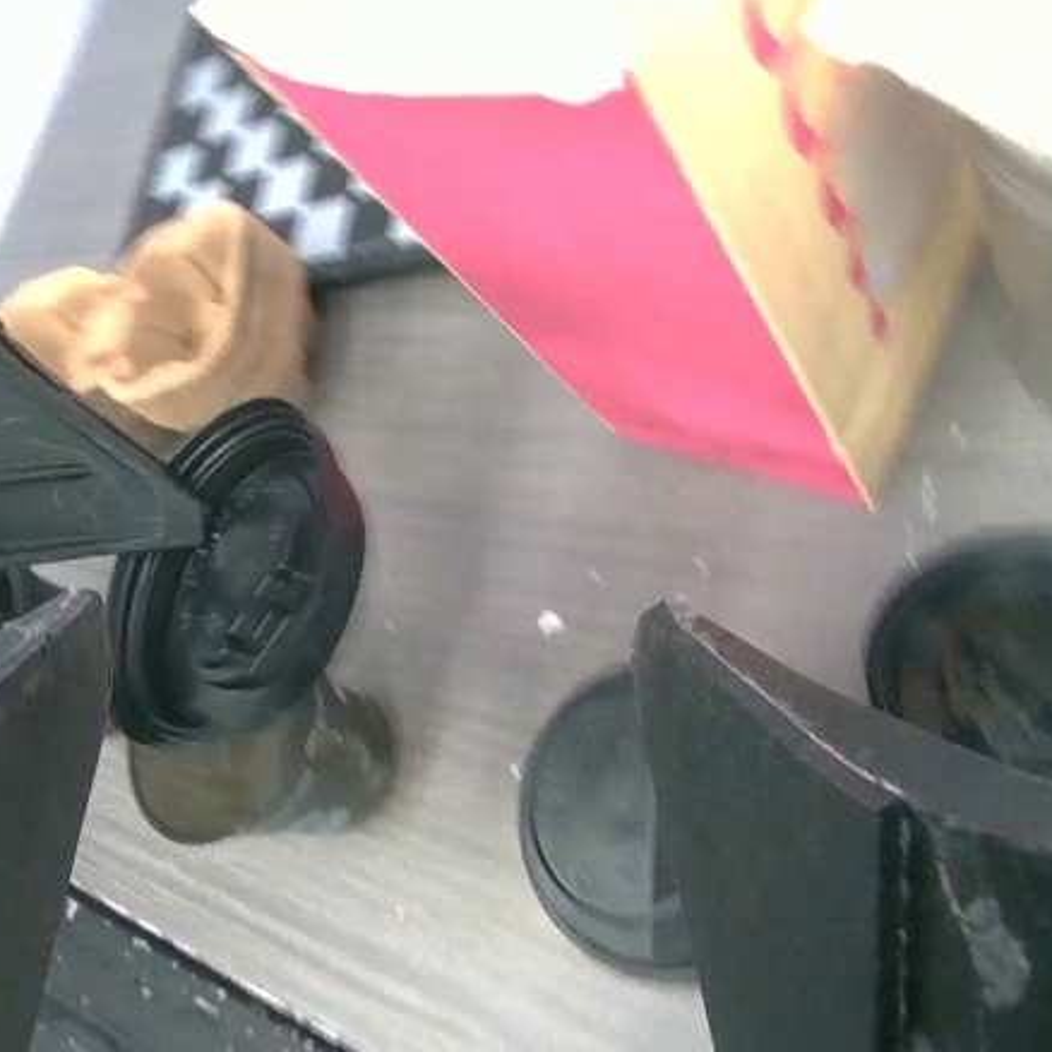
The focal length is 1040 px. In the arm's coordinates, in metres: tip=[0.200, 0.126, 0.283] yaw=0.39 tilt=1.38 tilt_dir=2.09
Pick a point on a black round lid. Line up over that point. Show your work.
Black round lid: pixel (1050, 656)
Going straight down, the gripper lands at: (828, 842)
Gap right in the picture ≈ 0.080 m
Gap up in the picture ≈ 0.044 m
Picture right, in the arm's axes = (cos(yaw), sin(yaw)) = (cos(0.39), sin(0.39)) = (0.925, 0.380)
Picture up, in the arm's axes = (-sin(yaw), cos(yaw)) = (-0.380, 0.925)
Move = gap right × picture right + gap up × picture up = 0.080 × (0.925, 0.380) + 0.044 × (-0.380, 0.925) = (0.057, 0.071) m
Target = tip + move = (0.200, 0.126) + (0.057, 0.071) = (0.257, 0.197) m
Distance to move = √(0.057² + 0.071²) = 0.091 m
Lined up before moving (within 0.02 m)? 0.091 ≥ 0.02, so no
